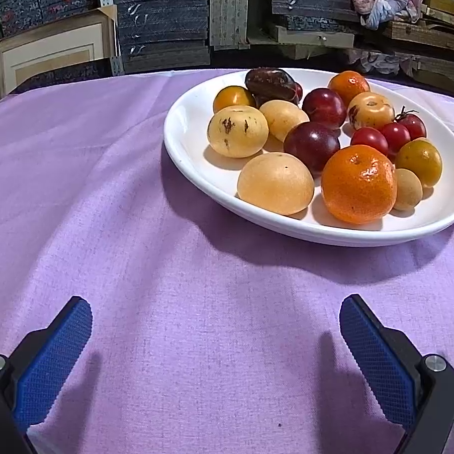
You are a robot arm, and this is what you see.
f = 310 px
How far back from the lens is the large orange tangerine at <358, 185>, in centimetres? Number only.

16.0

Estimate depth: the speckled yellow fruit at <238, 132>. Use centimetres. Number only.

21.1

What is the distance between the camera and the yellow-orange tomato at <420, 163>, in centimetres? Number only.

18.6

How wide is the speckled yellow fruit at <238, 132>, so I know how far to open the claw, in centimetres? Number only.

4.5

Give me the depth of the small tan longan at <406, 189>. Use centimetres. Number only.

17.8

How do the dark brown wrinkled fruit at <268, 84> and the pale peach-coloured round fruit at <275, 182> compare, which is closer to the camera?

pale peach-coloured round fruit

